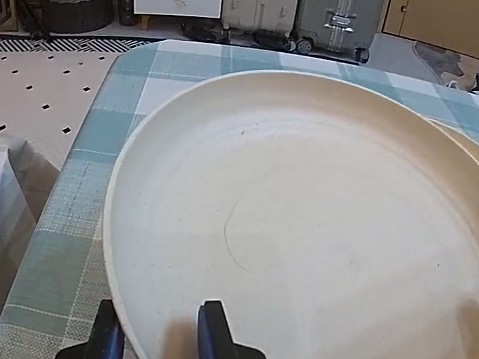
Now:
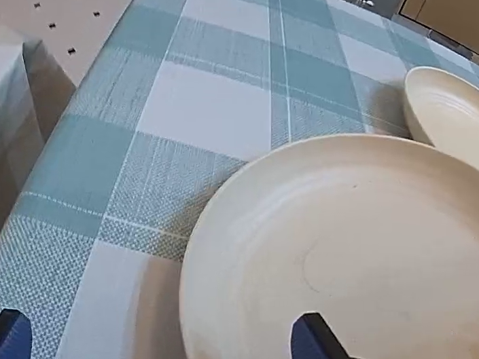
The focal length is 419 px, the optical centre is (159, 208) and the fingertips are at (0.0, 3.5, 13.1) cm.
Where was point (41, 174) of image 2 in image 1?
[21, 286]
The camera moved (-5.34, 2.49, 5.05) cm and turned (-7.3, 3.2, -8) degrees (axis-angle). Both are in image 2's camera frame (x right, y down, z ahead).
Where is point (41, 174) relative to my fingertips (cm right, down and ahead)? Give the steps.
In image 1: (21, 286)
Lens distortion: too large to triangulate
Depth ≈ 23.0 cm
Right of the camera = (x - centre x) * depth / focal length = (41 - 159) * 23.0 / 419 = -6.5 cm
Down from the camera = (y - centre y) * depth / focal length = (174 - 208) * 23.0 / 419 = -1.9 cm
Offset = (right, down, depth) - fingertips = (-6.5, -1.9, 23.0) - (0.0, 3.5, 13.1) = (-6.5, -5.4, 9.9) cm
Between the fingers? no
